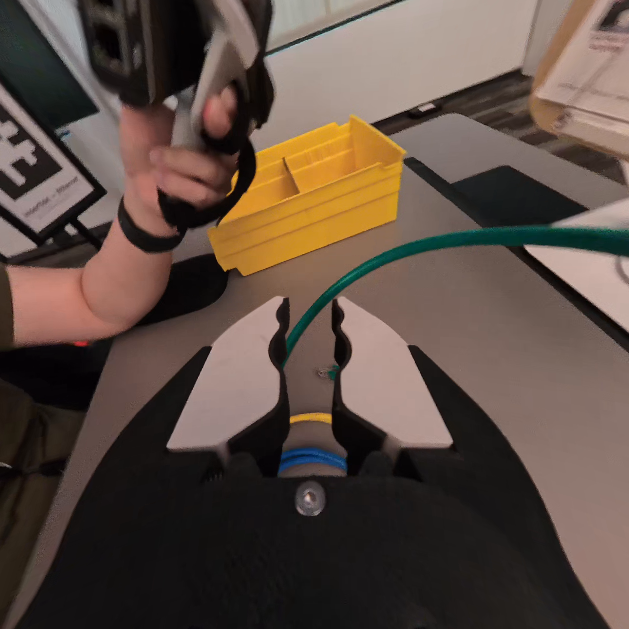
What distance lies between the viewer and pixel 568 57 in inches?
8.78

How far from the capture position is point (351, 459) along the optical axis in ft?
0.760

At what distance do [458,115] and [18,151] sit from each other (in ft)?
3.289

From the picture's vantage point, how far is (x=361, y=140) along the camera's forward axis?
46.3 centimetres

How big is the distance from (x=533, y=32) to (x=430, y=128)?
3.077m

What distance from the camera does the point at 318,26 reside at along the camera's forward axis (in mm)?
2049

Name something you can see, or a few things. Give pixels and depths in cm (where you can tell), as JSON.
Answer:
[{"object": "framed black-and-white sign", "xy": [30, 163], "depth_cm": 62.6}, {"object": "white panel", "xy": [595, 272], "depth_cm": 27.8}, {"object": "cardboard box", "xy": [585, 75], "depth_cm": 21.2}, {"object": "grey table", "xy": [442, 340], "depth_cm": 28.0}, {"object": "green ethernet cord", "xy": [408, 248]}, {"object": "yellow divided bin", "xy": [306, 211], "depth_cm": 36.7}]

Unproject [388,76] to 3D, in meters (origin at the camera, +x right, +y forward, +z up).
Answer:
(0.644, 2.299, 2.076)

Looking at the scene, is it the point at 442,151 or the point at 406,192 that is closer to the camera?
the point at 406,192

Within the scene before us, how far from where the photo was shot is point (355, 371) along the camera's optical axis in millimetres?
84

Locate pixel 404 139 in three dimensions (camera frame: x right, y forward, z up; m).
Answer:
(0.201, 0.588, 0.389)

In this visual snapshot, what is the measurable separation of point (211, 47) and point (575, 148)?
2.345 metres

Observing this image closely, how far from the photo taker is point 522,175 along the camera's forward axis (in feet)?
1.348

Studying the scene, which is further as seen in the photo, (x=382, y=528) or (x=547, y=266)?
(x=547, y=266)

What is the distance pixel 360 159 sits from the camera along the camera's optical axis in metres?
0.495

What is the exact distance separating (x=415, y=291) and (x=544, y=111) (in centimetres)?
20.1

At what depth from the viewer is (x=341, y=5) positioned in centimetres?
199.6

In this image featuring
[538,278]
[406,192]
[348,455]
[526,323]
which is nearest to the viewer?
[348,455]
